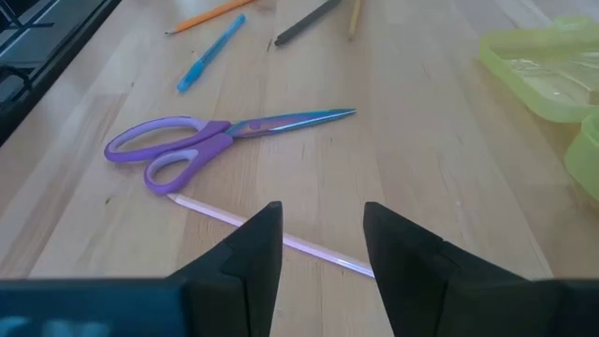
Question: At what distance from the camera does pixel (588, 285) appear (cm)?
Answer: 3.5

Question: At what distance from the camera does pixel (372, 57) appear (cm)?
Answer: 32.2

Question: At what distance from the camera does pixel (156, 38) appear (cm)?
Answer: 36.5

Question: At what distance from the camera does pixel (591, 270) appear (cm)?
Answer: 17.8

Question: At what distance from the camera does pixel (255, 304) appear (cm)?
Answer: 6.5

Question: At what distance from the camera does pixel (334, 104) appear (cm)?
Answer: 27.9

